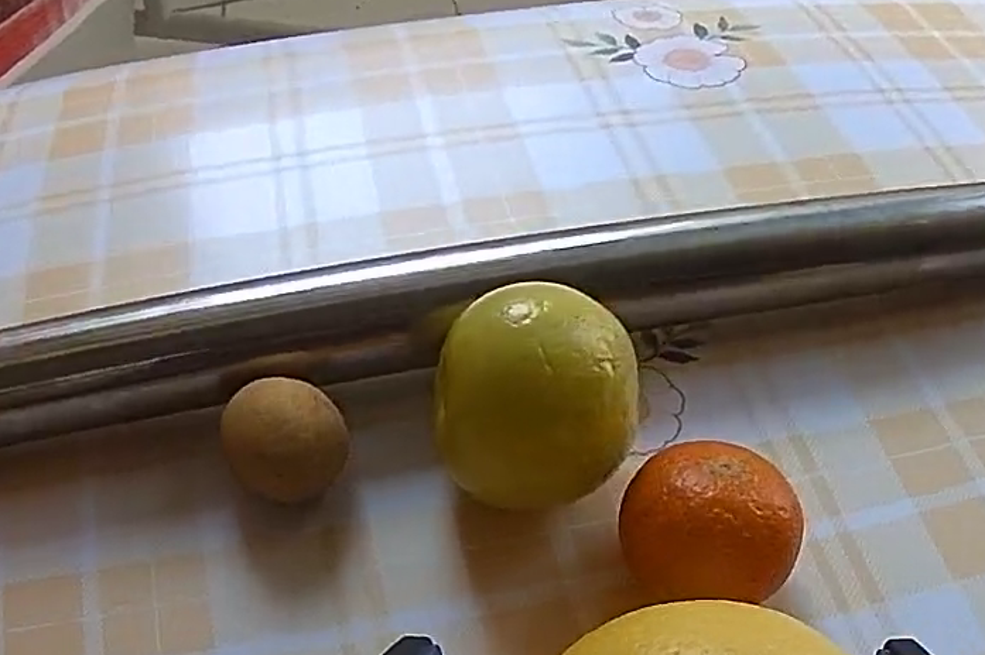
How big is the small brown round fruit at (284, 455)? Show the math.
Physical size ≈ 2.7 cm
Edges: (284, 377), (284, 503)
Apparent size = 503 − 377 = 126 px
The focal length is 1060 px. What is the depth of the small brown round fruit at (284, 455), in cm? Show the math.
Depth = focal length × physical size / apparent size = 1060 × 2.7 / 126 = 22.7 cm
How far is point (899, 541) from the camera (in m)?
0.240
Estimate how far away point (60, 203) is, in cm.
28.1
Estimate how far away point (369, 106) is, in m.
0.326
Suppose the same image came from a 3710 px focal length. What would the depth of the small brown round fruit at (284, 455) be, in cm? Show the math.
Depth = focal length × physical size / apparent size = 3710 × 2.7 / 126 = 79.5 cm
